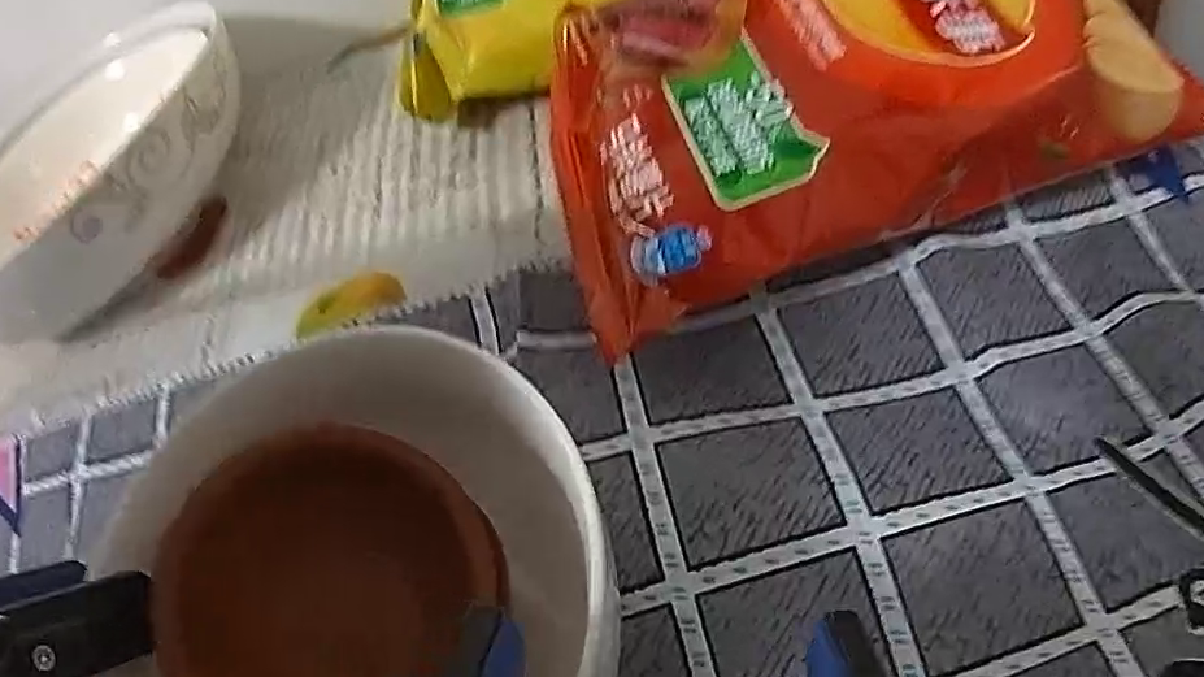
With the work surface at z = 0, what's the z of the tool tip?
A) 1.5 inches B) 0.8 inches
A) 1.5 inches

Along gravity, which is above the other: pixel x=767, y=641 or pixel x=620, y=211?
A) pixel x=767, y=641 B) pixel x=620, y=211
B) pixel x=620, y=211

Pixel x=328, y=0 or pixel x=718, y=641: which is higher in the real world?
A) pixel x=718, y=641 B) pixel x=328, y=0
B) pixel x=328, y=0

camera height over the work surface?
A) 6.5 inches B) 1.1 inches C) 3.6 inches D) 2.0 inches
A) 6.5 inches

